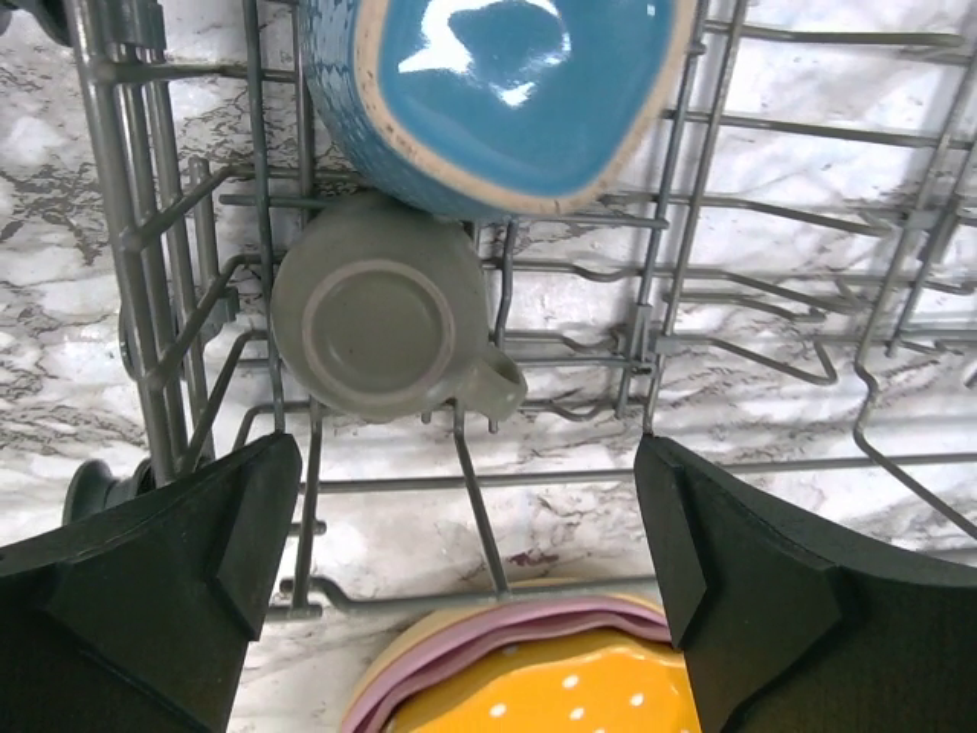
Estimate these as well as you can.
### For a grab at the centre of this view, which way would the grab be too far relative to the dish rack @ (116, 38), right or left?
right

### With pixel columns counted from the left edge, is the centre column minus the dish rack @ (116, 38)'s column positive or negative?
positive

